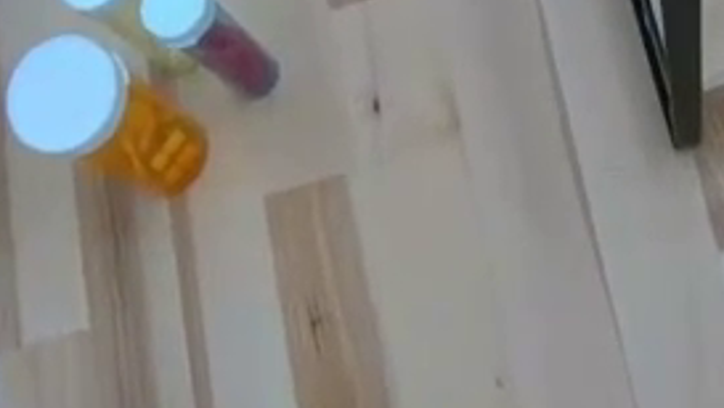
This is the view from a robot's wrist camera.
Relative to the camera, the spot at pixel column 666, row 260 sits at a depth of 31 centimetres.
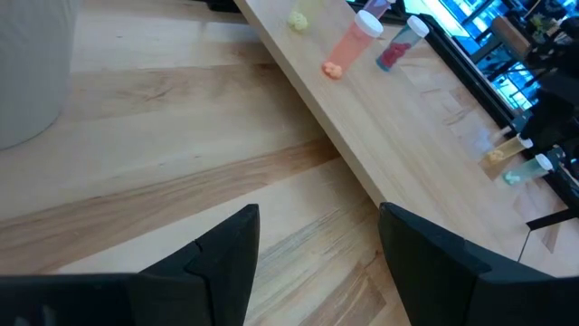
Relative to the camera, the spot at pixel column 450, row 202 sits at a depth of 28 centimetres.
